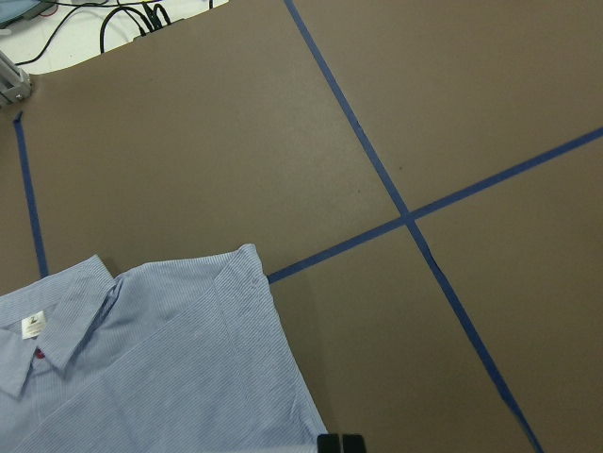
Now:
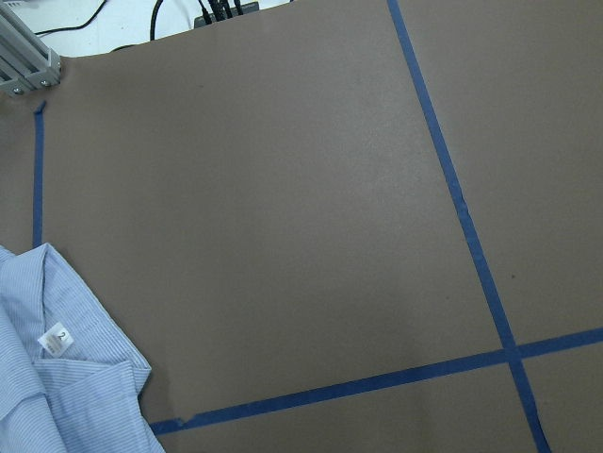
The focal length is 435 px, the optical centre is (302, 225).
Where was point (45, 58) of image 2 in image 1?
[18, 75]
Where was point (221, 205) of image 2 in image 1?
[181, 161]
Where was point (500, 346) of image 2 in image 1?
[399, 215]
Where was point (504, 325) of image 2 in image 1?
[399, 200]
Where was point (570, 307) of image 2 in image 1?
[441, 180]
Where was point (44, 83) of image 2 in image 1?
[19, 96]
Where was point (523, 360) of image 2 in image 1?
[415, 221]
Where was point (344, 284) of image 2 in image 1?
[283, 197]
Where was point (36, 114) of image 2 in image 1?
[15, 122]
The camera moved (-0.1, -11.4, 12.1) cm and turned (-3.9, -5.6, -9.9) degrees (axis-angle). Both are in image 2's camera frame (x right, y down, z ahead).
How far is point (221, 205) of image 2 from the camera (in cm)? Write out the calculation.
In image 1: (181, 161)
Lens distortion: small
Without the rotation = (181, 161) rotated by (3.9, 5.6, 9.9) degrees = (239, 116)
Parallax in y = 116 - 205 = -89 px
Pixels from centre = 116 - 225 = -109 px
Depth = (focal length · move down - pixels from centre · move ahead) / parallax = (435 · (-11.4) - (-109) · 12.1) / (-89) = (-4959 - (-1318.9)) / (-89) = -3640.1 / (-89) = 40.9 cm
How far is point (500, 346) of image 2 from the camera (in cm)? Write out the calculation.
In image 1: (399, 215)
Lens distortion: small
Without the rotation = (399, 215) rotated by (3.9, 5.6, 9.9) degrees = (448, 206)
Parallax in y = 206 - 346 = -140 px
Pixels from centre = 206 - 225 = -19 px
Depth = (focal length · move down - pixels from centre · move ahead) / parallax = (435 · (-11.4) - (-19) · 12.1) / (-140) = (-4959 - (-229.9)) / (-140) = -4729.1 / (-140) = 33.8 cm
